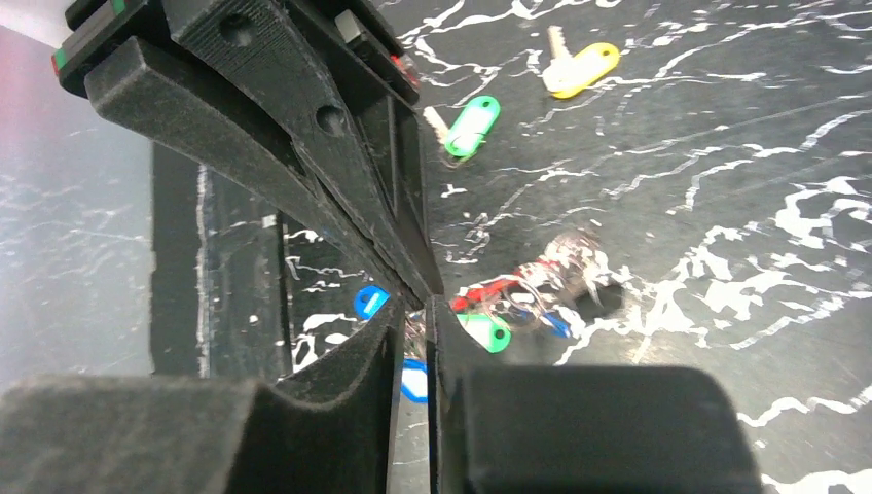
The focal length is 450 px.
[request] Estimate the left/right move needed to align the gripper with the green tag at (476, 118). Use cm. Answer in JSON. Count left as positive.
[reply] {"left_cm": -3.7}
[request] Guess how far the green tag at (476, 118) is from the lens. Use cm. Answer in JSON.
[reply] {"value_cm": 30.3}
